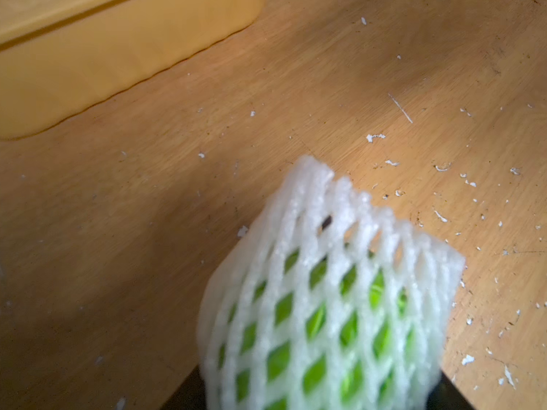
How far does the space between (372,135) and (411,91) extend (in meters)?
0.059

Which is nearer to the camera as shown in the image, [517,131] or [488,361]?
[488,361]

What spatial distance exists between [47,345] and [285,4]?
267 millimetres

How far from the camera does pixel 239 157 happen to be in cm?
17.4

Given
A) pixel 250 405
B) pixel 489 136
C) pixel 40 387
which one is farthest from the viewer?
pixel 489 136

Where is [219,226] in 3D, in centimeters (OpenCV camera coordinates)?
(-3.3, 1.3, 16.3)

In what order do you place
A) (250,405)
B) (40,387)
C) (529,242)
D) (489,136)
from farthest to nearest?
(489,136), (529,242), (40,387), (250,405)

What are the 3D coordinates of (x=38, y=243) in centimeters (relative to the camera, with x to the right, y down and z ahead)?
(-12.8, 2.0, 15.7)

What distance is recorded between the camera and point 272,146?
17.7cm

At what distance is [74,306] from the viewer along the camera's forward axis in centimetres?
15.0

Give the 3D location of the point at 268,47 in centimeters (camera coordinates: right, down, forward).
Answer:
(-0.3, -11.8, 19.7)

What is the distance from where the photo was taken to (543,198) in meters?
0.178

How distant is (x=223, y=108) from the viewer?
0.182m

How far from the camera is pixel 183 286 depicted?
15.4 cm

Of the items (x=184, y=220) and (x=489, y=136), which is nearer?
(x=184, y=220)

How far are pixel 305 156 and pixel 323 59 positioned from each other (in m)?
0.084

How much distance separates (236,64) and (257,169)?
0.081 m

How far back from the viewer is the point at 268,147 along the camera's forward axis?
177 millimetres

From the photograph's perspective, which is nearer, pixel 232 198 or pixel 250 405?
pixel 250 405

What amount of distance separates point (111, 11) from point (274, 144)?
10.1 centimetres

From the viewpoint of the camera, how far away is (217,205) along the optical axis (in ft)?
0.544

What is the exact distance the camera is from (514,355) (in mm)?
148

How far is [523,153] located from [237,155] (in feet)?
0.815
